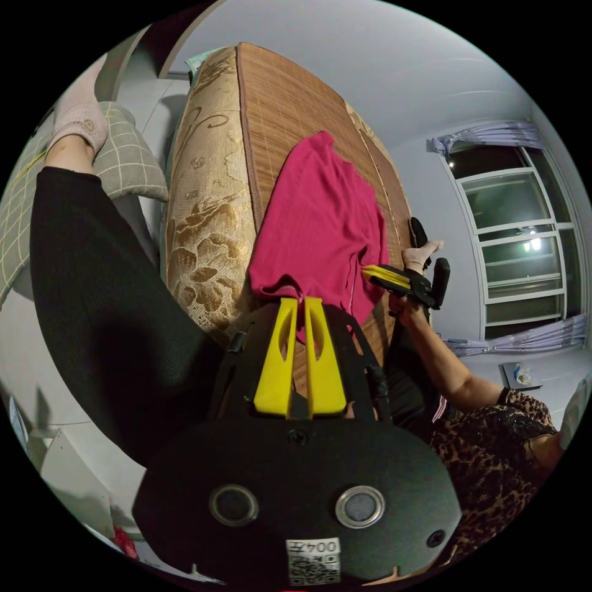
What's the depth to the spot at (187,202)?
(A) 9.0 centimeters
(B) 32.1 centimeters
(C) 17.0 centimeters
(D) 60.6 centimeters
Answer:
B
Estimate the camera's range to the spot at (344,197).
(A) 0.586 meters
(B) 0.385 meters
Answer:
A
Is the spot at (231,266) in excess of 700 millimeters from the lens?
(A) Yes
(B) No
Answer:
B
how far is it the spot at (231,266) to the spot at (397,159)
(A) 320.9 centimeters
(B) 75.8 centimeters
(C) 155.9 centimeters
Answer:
A
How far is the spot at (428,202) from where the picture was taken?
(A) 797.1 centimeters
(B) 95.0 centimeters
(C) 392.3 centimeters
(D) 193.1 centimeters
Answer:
D
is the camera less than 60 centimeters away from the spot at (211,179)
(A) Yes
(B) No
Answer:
A
